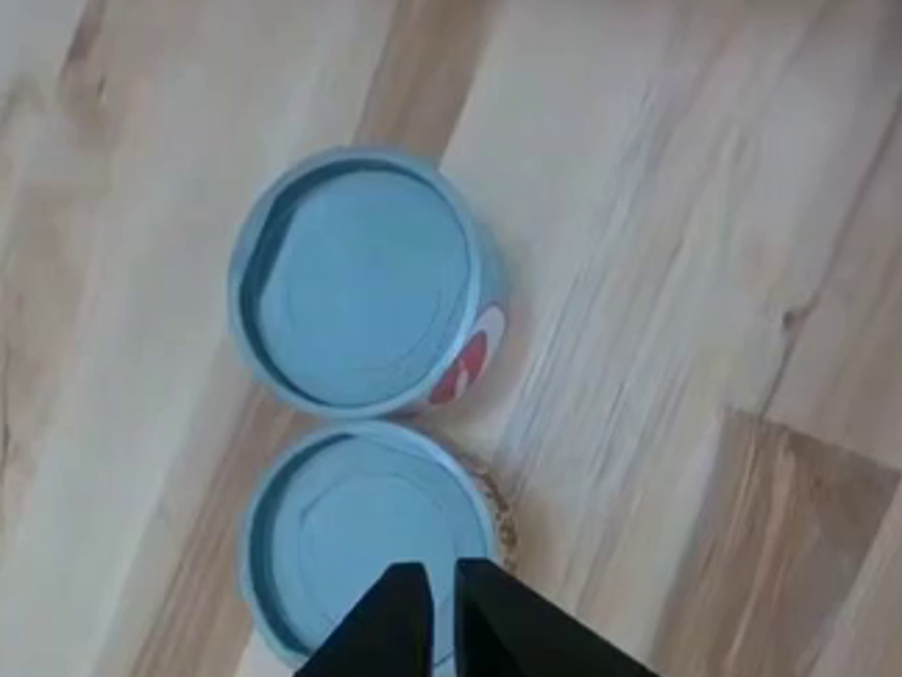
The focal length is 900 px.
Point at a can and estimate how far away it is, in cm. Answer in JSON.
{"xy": [371, 291], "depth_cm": 22.5}
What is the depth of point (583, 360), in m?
0.227
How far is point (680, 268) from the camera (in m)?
0.219
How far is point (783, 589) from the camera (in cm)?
21.0
